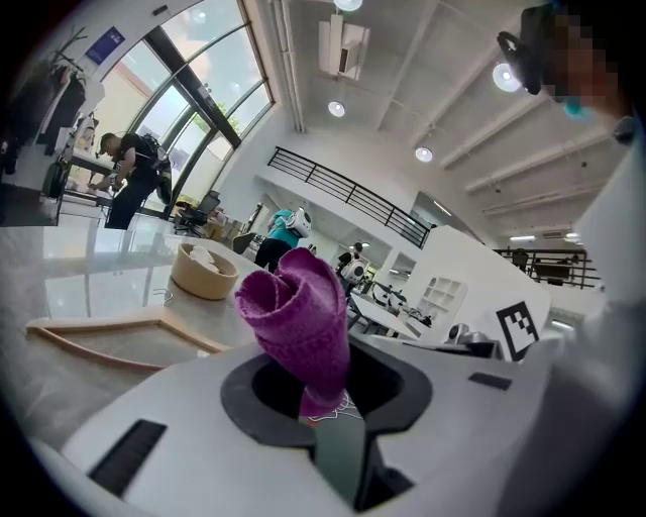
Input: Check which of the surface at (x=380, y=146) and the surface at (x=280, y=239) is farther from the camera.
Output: The surface at (x=380, y=146).
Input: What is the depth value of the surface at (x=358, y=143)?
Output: 472 centimetres.
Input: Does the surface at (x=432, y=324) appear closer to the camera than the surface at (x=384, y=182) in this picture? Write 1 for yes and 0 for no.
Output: 1
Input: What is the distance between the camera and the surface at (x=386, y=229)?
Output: 476 centimetres.
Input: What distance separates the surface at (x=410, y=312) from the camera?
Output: 305 centimetres.
